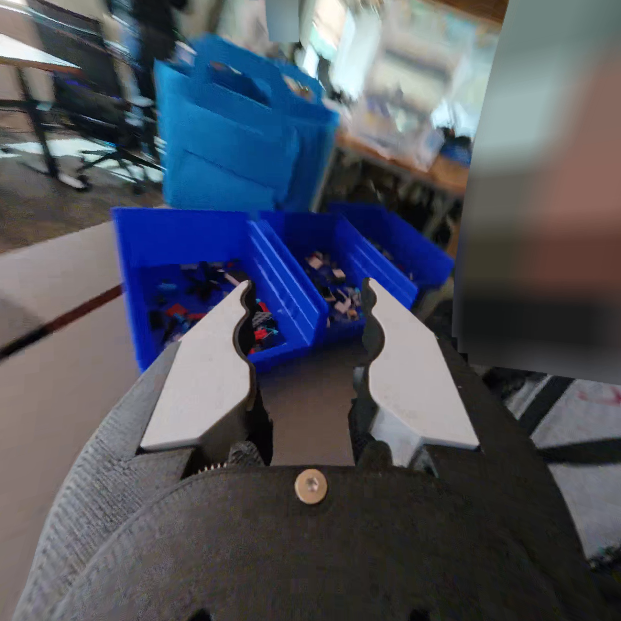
the point at (597, 448) range from camera (m): 0.3
the point at (616, 520)/the point at (424, 153) farther from lens: point at (424, 153)
estimated depth of the point at (353, 412) (m): 0.4
farther target (the point at (6, 191), the point at (388, 27)): point at (6, 191)
the point at (145, 42) observed depth (m): 2.2
Distance (the point at (145, 42), the point at (353, 412)) (m): 3.3
the point at (597, 448) ↔ the point at (6, 191) distance (m): 2.9
